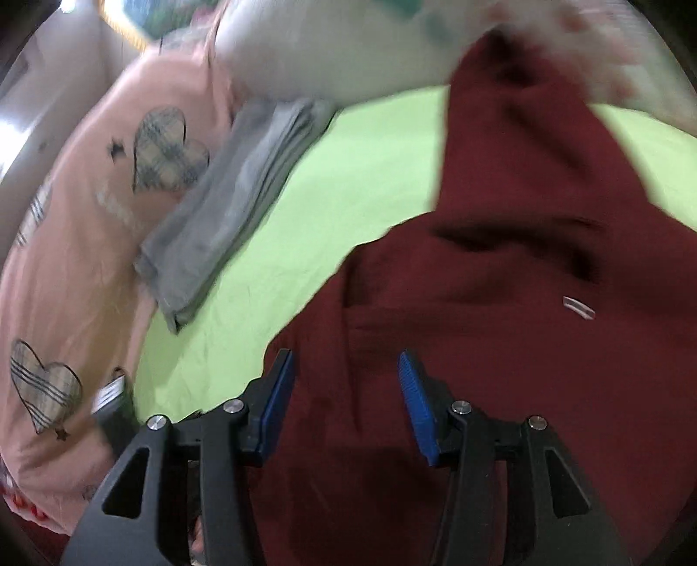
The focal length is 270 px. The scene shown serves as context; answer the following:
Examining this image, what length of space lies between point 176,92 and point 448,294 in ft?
2.211

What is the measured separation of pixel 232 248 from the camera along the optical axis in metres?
0.415

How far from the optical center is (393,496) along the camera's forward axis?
0.123 metres

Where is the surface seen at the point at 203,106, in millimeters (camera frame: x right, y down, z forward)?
(-333, -428, 461)

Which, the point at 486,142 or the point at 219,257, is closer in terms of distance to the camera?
the point at 486,142

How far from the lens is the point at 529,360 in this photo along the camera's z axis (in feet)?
0.408

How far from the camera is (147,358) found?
1.435 ft

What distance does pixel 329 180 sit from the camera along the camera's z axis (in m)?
0.341

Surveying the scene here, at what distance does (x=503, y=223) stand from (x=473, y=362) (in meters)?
0.093

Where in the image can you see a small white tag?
(578,307)

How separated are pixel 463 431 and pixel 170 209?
66.5cm

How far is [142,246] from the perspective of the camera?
18.58 inches

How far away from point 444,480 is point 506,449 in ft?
0.262

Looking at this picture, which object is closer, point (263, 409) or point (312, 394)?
point (263, 409)

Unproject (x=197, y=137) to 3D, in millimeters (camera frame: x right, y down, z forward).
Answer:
(-345, -352, 488)

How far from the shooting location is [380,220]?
0.258 m

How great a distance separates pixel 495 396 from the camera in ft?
0.414

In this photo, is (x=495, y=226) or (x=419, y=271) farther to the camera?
(x=419, y=271)
